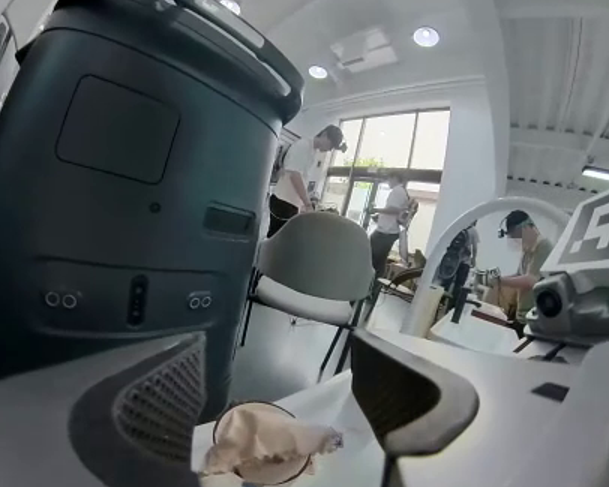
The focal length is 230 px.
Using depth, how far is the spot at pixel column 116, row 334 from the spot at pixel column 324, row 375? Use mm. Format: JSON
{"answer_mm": 1154}
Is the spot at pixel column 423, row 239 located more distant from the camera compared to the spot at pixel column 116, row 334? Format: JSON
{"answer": true}
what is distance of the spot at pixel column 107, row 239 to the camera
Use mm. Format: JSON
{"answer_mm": 251}
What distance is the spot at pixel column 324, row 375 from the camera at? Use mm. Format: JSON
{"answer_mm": 1189}
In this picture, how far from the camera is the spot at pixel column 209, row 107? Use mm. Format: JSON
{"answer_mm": 311}
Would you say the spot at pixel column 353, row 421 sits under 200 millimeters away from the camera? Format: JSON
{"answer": false}
